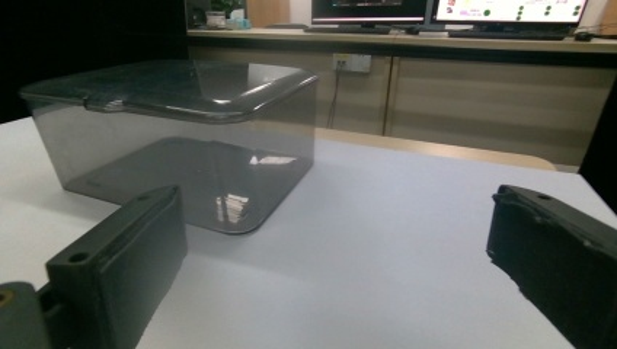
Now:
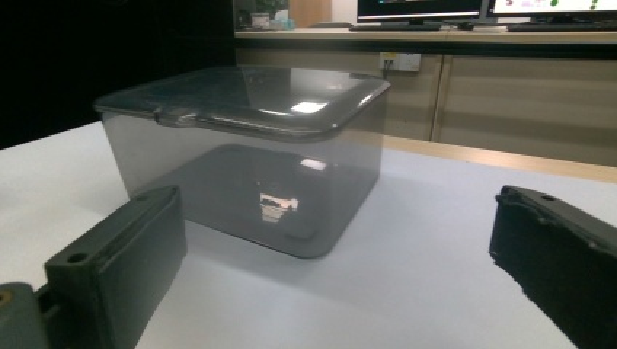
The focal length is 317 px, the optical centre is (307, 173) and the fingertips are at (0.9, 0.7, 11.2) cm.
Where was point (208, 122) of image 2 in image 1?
[136, 107]
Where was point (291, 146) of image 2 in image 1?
[214, 128]
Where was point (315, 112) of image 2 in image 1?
[239, 97]
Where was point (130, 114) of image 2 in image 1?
[58, 101]
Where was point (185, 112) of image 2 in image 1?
[113, 98]
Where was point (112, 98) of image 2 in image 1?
[40, 85]
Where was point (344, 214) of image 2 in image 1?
[273, 194]
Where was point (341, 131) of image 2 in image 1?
[264, 114]
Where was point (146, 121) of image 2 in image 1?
[76, 108]
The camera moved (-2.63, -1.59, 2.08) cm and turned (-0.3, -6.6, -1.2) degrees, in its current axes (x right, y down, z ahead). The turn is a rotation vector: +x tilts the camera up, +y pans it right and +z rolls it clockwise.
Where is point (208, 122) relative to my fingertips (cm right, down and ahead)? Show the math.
Same point in image 1: (136, 107)
Lens distortion: small
Corrected for the turn = (136, 107) rotated by (0.3, 6.6, 1.2) degrees = (182, 106)
Disparity in x = 182 - 208 = -26 px
Pixels from centre = 182 - 307 = -125 px
Depth = (focal length * move right - pixels from centre * move ahead) / disparity = (317 * (-2.63) - (-125) * 2.08) / (-26) = (-833.71 - (-260)) / (-26) = -573.71 / (-26) = 22.1 cm
Right of the camera = (x - centre x) * depth / focal length = (208 - 307) * 22.1 / 317 = -6.9 cm
Down from the camera = (y - centre y) * depth / focal length = (122 - 173) * 22.1 / 317 = -3.6 cm
Offset = (right, down, depth) - fingertips = (-6.9, -3.6, 22.1) - (0.9, 0.7, 11.2) = (-7.8, -4.3, 10.9) cm
Would closing now pinch that exact spot? no
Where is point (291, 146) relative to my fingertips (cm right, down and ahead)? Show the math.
Same point in image 1: (214, 128)
Lens distortion: small
Corrected for the turn = (214, 128) rotated by (0.3, 6.6, 1.2) degrees = (253, 126)
Disparity in x = 253 - 291 = -38 px
Pixels from centre = 253 - 307 = -54 px
Depth = (focal length * move right - pixels from centre * move ahead) / disparity = (317 * (-2.63) - (-54) * 2.08) / (-38) = (-833.71 - (-112.32)) / (-38) = -721.39 / (-38) = 19.0 cm
Right of the camera = (x - centre x) * depth / focal length = (291 - 307) * 19.0 / 317 = -1.0 cm
Down from the camera = (y - centre y) * depth / focal length = (146 - 173) * 19.0 / 317 = -1.6 cm
Offset = (right, down, depth) - fingertips = (-1.0, -1.6, 19.0) - (0.9, 0.7, 11.2) = (-1.9, -2.3, 7.8) cm
Would closing now pinch that exact spot? no
